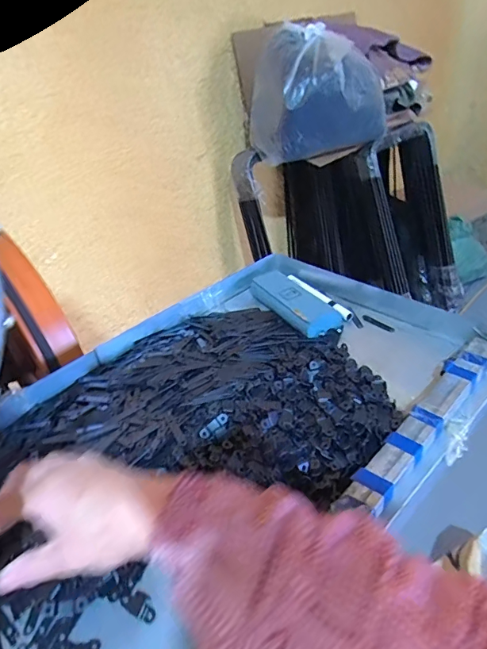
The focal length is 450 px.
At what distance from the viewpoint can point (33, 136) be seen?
3.660 feet

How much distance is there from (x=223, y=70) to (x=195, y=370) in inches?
46.04

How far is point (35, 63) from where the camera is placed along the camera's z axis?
104.7 centimetres

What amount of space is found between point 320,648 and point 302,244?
165.9 centimetres

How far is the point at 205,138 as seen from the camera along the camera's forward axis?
1.44 metres

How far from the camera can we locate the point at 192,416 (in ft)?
1.66

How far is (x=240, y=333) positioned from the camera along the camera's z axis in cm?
63.2

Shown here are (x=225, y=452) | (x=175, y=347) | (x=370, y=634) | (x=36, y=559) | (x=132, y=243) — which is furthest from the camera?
(x=132, y=243)

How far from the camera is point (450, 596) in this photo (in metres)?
0.27

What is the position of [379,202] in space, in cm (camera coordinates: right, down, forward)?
(44.7, -40.0, 148.3)

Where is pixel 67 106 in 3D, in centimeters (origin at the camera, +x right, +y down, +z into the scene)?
(-44.0, -54.6, 113.2)

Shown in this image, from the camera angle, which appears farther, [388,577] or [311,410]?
[311,410]

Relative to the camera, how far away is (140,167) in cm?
133.0

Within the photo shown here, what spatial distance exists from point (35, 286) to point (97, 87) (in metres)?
0.81

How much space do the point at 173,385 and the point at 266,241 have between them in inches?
41.61

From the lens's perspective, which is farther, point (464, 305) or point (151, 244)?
point (464, 305)

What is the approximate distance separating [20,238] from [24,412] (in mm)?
791

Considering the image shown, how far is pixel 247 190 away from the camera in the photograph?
1455mm

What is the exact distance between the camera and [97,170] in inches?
49.36

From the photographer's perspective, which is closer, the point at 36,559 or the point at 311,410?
the point at 36,559

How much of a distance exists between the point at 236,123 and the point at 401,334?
112.1 centimetres

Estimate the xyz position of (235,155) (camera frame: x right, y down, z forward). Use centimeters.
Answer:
(-2.8, -55.7, 149.3)

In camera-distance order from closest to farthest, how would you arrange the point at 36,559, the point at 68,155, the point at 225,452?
the point at 36,559
the point at 225,452
the point at 68,155
